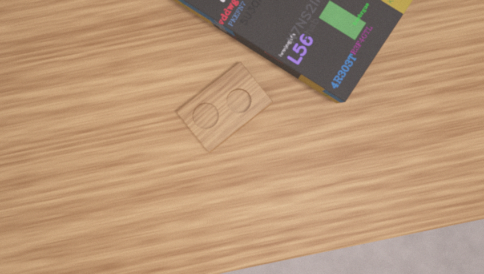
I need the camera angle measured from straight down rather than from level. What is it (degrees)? approximately 4 deg
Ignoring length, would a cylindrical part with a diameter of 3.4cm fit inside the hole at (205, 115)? no
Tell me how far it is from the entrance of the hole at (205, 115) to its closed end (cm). approximately 0.4cm
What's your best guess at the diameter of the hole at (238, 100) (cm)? approximately 1.8cm
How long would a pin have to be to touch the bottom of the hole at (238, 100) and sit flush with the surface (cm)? approximately 0.5cm
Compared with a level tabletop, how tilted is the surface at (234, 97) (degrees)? approximately 0 deg
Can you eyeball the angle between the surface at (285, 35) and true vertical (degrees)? approximately 81 deg
